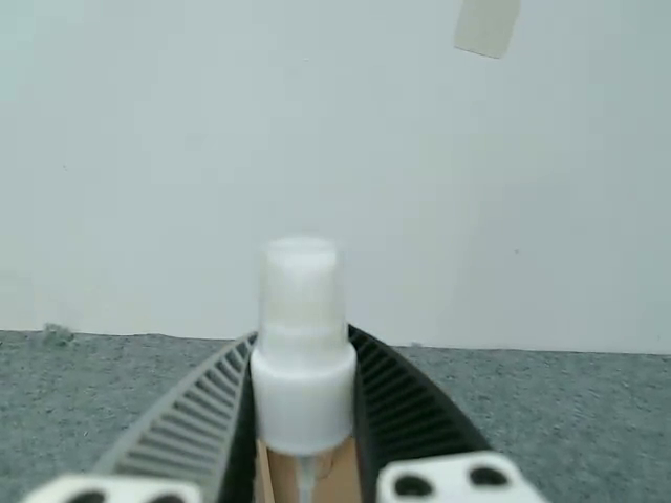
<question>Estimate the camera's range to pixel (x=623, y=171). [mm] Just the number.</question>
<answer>495</answer>
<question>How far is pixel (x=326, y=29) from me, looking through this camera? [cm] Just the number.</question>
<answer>42.9</answer>
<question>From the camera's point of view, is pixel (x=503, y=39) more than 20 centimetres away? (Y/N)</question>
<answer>Y</answer>
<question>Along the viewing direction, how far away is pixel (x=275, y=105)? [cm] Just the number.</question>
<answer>45.4</answer>
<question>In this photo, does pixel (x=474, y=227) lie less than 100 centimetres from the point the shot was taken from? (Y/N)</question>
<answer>Y</answer>
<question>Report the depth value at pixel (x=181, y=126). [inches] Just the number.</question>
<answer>18.0</answer>
